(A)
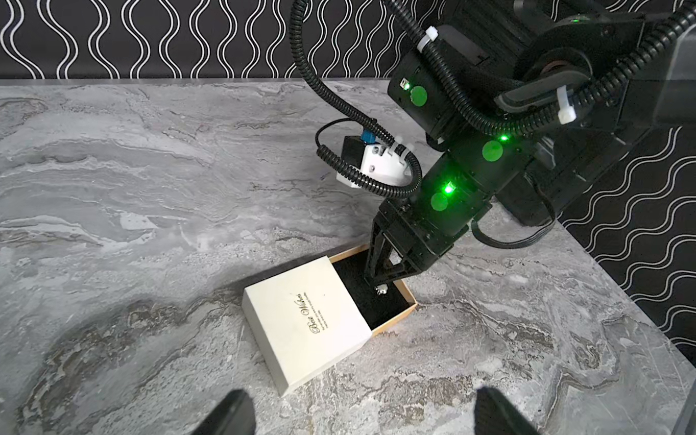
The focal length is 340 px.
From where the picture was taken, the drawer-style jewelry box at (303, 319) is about 32.2 cm away.
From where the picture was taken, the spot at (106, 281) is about 32.3 cm away.
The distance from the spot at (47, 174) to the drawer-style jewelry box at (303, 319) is 29.8 cm.
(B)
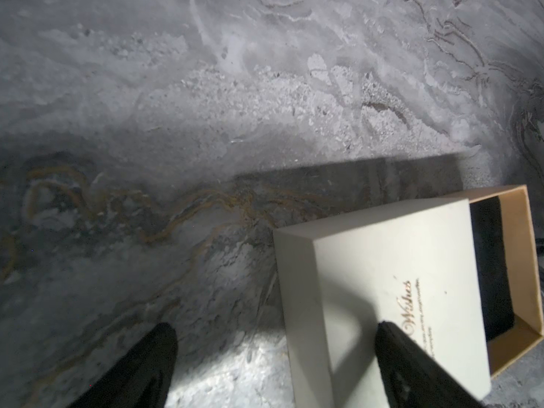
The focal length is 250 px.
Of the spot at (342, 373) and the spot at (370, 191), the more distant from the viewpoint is the spot at (370, 191).
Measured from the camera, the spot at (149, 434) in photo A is 26.7 cm away.
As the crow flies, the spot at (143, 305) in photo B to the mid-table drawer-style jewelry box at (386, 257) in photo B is 9.4 cm.
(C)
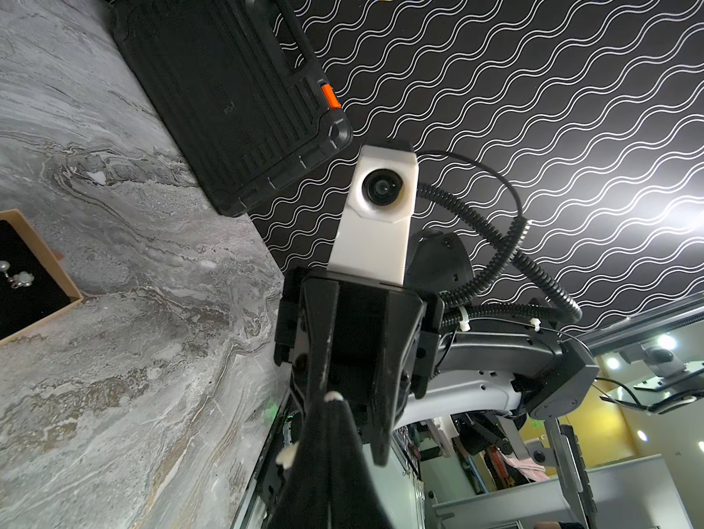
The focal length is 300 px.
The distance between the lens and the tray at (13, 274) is 21.3 cm.
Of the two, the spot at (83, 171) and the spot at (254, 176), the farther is the spot at (254, 176).
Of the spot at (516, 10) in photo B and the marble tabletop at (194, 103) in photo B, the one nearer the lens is the marble tabletop at (194, 103) in photo B.
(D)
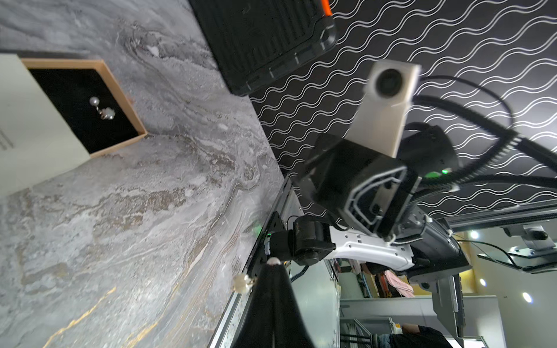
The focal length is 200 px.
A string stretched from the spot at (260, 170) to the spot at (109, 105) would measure 37.0 cm.
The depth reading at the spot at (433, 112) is 54.6 cm.
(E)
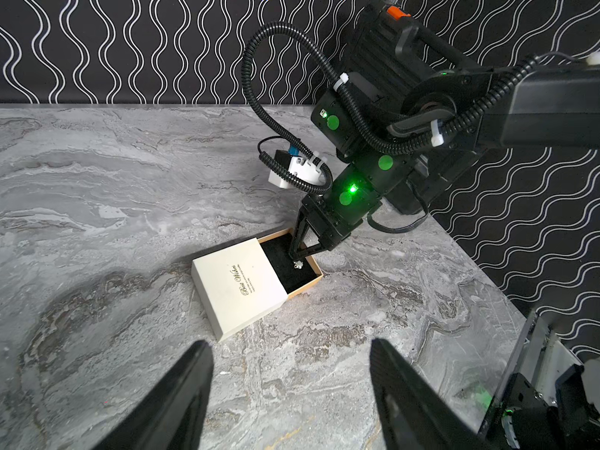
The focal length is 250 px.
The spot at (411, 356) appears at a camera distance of 39.8 cm.
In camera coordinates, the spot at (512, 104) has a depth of 20.1 cm.
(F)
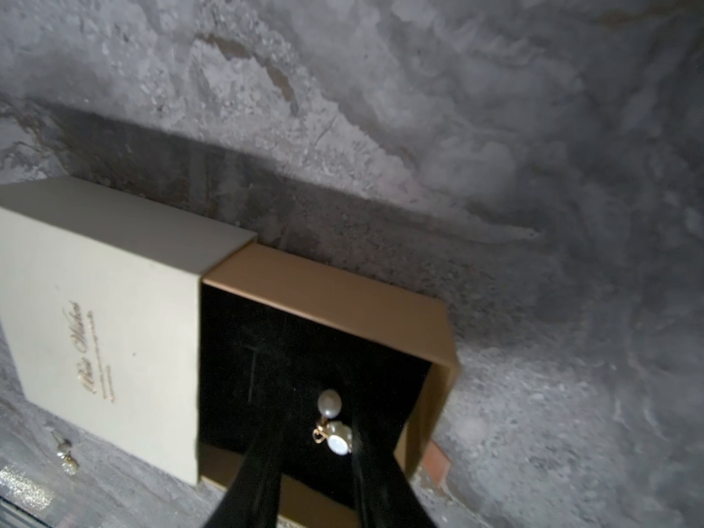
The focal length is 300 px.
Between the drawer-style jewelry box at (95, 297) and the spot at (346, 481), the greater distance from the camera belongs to the spot at (346, 481).
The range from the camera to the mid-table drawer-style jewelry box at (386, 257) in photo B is 9.6 cm.
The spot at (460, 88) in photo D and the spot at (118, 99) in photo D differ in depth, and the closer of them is the spot at (118, 99) in photo D.
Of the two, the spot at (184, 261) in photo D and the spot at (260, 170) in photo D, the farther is the spot at (260, 170) in photo D.
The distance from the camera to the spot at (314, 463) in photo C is 6.9 cm.
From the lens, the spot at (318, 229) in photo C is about 69.5 cm away.
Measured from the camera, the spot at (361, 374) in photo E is 35.1 cm away.
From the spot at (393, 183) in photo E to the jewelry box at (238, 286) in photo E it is 21.7 cm.
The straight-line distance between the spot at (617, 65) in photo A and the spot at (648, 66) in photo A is 1.9 cm.
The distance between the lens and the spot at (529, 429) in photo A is 7.3 cm.
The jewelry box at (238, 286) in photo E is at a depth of 31.3 cm.
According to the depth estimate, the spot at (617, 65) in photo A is 18.8 cm from the camera.
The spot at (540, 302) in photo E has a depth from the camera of 58.0 cm.
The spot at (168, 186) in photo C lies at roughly 44.4 cm from the camera.
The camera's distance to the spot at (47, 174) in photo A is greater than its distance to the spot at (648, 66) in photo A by 17.8 cm.
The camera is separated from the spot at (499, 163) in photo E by 56.5 cm.
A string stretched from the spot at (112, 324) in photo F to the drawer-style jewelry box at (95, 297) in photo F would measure 1.0 cm.
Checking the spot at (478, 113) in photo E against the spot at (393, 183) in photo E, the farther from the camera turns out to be the spot at (393, 183) in photo E.
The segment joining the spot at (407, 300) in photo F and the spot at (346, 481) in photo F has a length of 7.3 cm.
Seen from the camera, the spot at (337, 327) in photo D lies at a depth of 79.9 cm.
